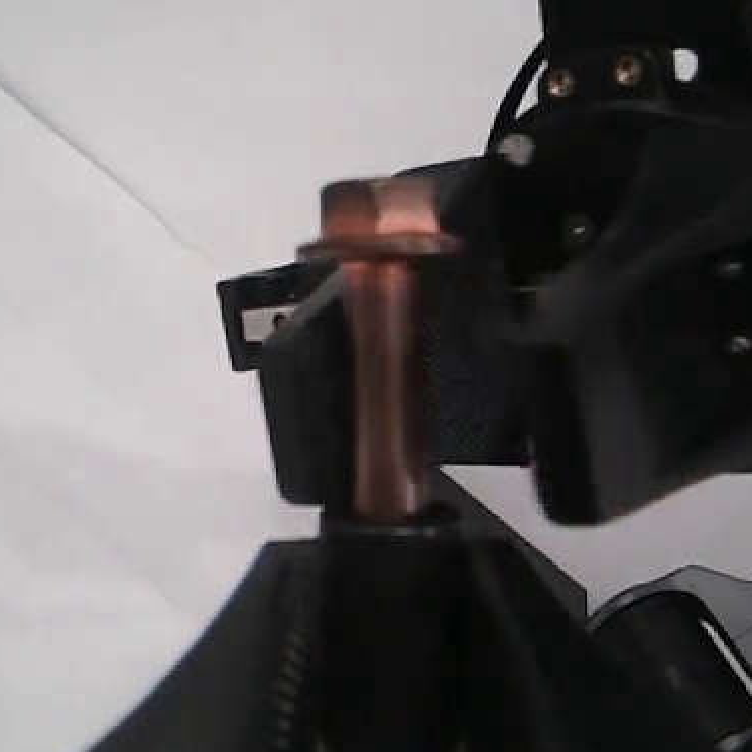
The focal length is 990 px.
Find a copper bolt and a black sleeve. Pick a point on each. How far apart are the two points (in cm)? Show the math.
Copper bolt: at (380, 367), depth ≈ 10.8 cm
Black sleeve: at (386, 710), depth ≈ 10.4 cm
Gap across the image ≈ 3.6 cm
Depth gap = 10.8 - 10.4 = 0.4 cm
Distance = sqrt(gap across the image^2 + depth gap^2) = sqrt(3.6^2 + 0.4^2) = 3.6 cm
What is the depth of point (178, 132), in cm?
81.1
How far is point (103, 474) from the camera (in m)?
0.55
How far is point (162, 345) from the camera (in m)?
0.69
